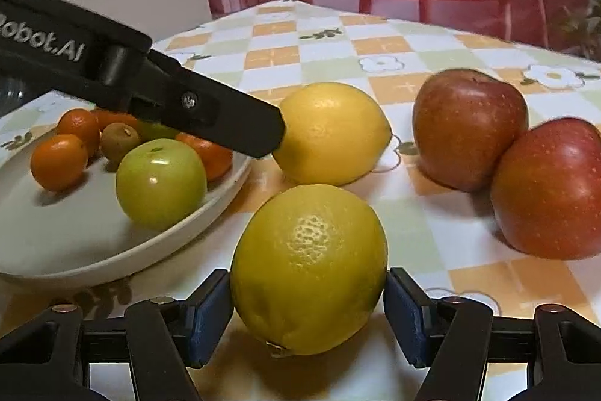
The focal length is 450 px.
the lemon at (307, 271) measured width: 4.4 cm
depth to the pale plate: 22.9 cm
